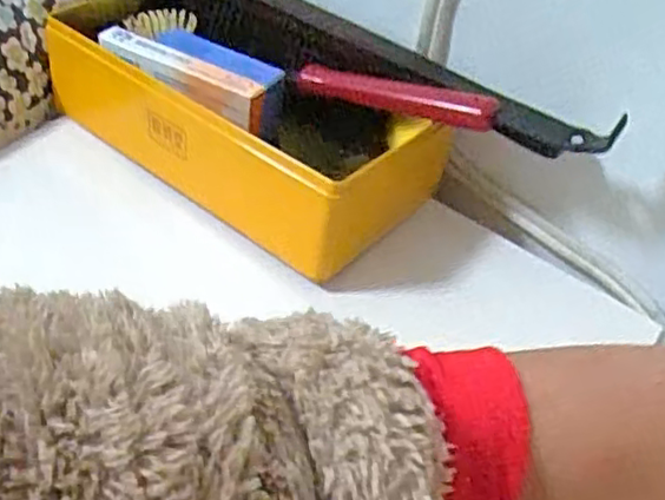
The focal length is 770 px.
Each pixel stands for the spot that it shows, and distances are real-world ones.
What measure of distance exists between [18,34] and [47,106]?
6.2 cm

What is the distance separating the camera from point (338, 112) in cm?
56.4

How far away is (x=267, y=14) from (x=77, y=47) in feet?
0.50

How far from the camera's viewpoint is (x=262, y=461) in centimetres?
18.1

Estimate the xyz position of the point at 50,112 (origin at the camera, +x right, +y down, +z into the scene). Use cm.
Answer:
(-23.4, -11.4, 62.0)

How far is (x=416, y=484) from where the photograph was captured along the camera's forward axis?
0.20 meters

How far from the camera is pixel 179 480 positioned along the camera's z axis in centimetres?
16.8

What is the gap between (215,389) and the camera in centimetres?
18.5

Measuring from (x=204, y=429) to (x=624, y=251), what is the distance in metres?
0.48

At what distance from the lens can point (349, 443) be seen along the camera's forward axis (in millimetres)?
196

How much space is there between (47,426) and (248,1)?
0.50 meters

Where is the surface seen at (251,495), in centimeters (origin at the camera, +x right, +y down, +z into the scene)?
(-1.8, 5.5, 17.6)

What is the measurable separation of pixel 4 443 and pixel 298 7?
1.629 ft

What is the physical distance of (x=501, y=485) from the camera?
0.22m

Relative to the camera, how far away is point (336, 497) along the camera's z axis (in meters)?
0.19

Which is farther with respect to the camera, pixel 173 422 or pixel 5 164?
pixel 5 164

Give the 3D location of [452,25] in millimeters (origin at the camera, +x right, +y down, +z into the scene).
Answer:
(87, -164, 565)

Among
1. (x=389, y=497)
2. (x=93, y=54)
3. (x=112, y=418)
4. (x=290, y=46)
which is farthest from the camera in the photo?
(x=290, y=46)

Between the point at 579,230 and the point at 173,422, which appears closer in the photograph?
the point at 173,422

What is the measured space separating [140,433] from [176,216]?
42.8cm

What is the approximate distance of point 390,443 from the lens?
195mm

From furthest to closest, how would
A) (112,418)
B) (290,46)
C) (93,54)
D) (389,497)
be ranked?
(290,46), (93,54), (389,497), (112,418)
